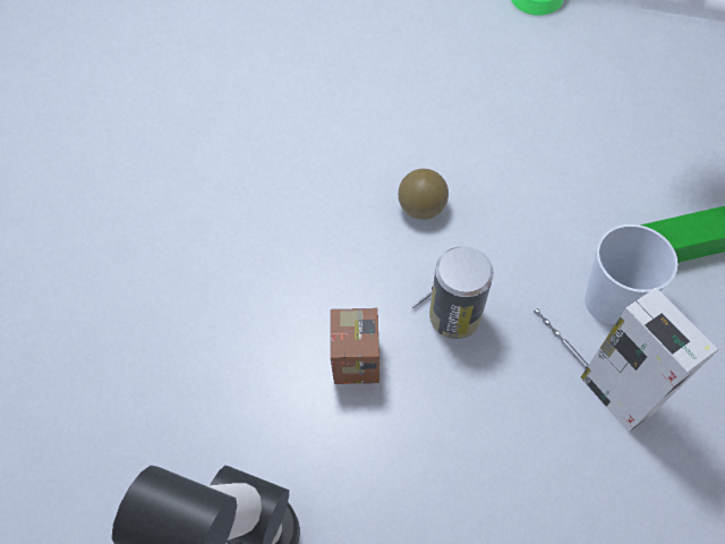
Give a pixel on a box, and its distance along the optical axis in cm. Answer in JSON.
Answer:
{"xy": [646, 359], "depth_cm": 72.6}

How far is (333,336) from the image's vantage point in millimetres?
817

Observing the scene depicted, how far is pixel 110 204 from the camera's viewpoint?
101.5cm

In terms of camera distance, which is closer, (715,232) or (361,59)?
(715,232)

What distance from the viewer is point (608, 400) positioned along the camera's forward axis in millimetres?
838

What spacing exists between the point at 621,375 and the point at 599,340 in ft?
0.379

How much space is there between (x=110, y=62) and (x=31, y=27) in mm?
171

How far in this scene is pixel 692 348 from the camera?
687 millimetres

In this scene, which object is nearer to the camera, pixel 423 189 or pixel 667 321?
pixel 667 321

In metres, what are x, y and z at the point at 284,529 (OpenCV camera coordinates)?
(-0.082, 0.272, 0.757)

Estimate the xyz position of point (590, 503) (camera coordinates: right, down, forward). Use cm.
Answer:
(25.4, 25.8, 79.8)

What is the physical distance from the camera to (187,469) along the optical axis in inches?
32.52

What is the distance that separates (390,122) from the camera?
1.080 m

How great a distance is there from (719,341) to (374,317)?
437mm

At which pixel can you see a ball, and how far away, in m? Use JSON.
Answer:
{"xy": [423, 194], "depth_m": 0.937}

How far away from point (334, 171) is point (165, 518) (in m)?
0.647

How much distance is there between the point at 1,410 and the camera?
34.09 inches

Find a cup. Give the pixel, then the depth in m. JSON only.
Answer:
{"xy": [630, 266], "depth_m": 0.899}

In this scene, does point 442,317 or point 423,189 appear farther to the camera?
point 423,189

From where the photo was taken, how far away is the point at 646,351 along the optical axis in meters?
0.719
